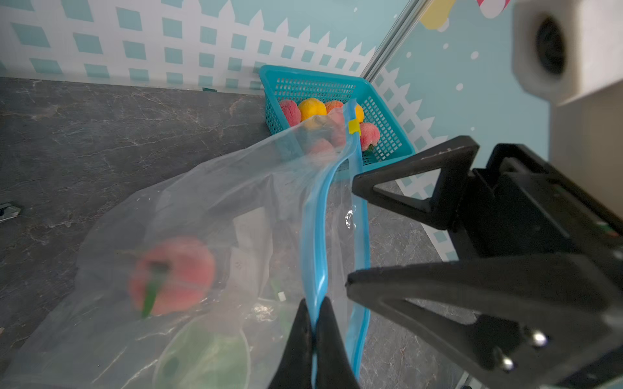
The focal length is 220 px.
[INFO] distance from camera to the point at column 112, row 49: 37.9cm
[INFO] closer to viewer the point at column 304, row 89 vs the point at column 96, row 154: the point at column 96, row 154
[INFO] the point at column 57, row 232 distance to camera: 26.4cm
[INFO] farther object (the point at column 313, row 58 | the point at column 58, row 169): the point at column 313, row 58
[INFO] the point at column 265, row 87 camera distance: 41.2cm
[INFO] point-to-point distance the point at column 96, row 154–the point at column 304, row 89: 40.5cm
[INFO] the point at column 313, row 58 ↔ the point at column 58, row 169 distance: 54.6cm
